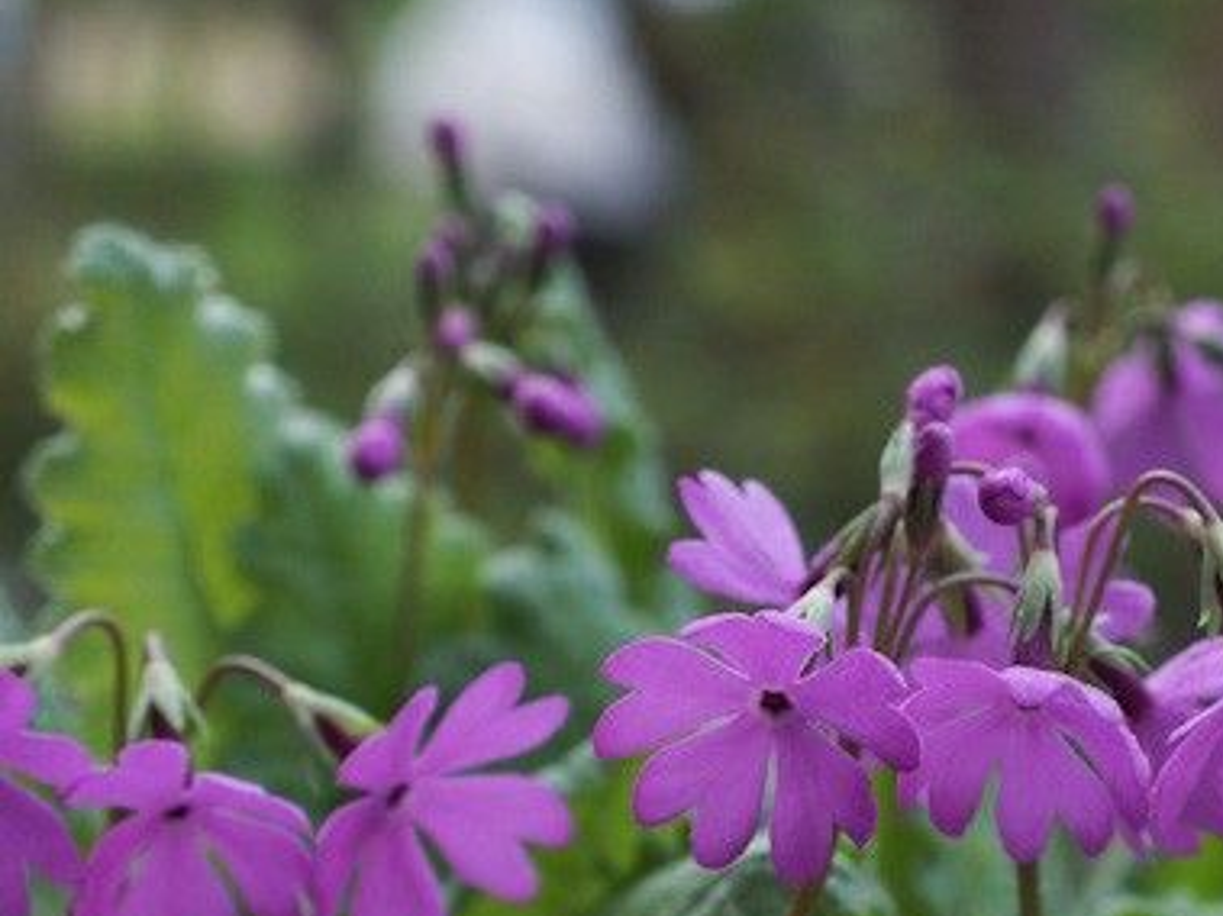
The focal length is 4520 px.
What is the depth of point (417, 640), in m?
0.50
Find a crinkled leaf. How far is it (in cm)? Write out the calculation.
Location: (153, 443)
Opposite edges: (140, 237), (195, 675)
Size in the image = √((195 - 140)² + (675 - 237)²) = 441 px
Actual size ≈ 4.8 cm
Distance = focal length · actual size / size in the image = 4520 · 4.8 / 441 = 49.2 cm
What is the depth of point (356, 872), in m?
0.40
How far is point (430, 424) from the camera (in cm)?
47.0
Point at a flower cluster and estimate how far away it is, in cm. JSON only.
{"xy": [1021, 617], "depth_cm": 37.3}
